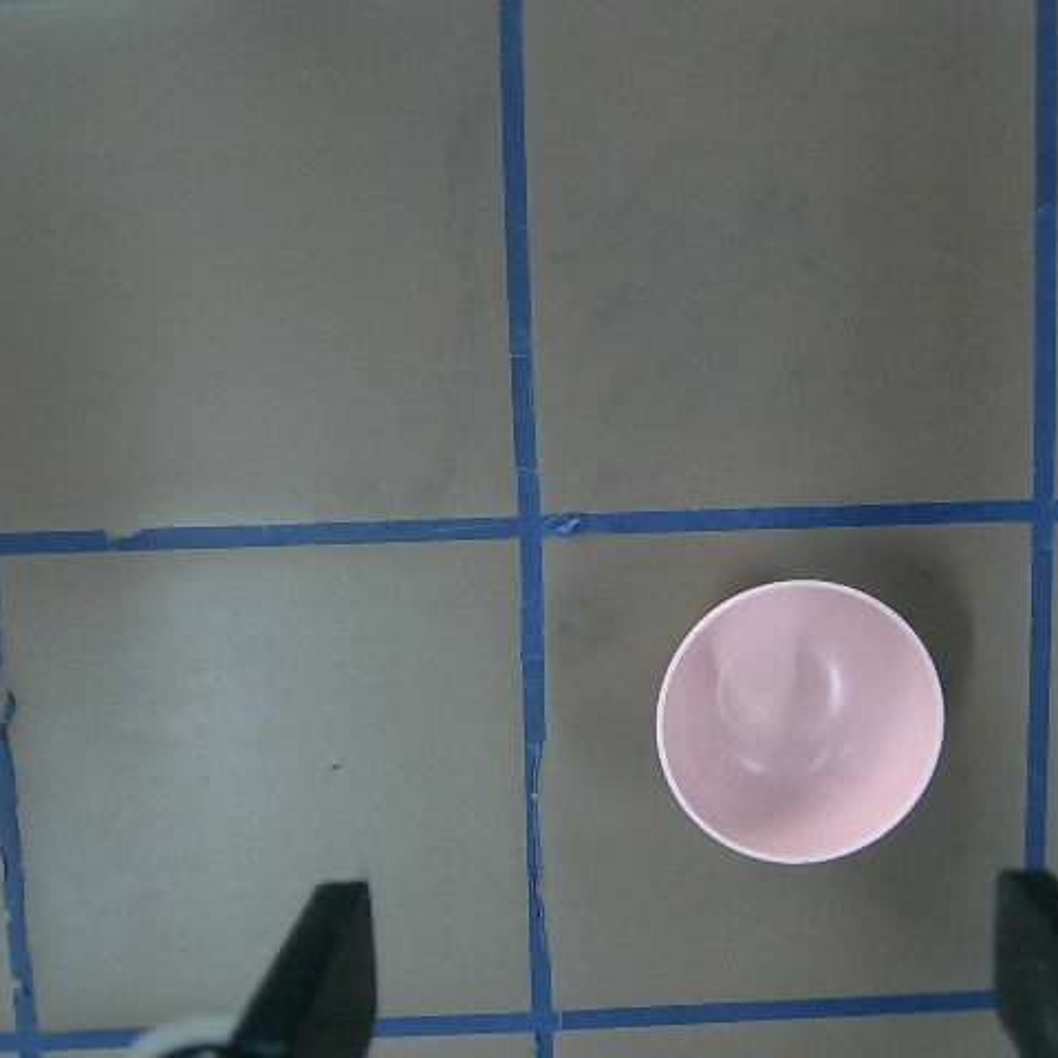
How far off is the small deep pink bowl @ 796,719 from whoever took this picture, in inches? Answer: 18.7 in
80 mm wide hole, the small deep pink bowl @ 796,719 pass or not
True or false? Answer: False
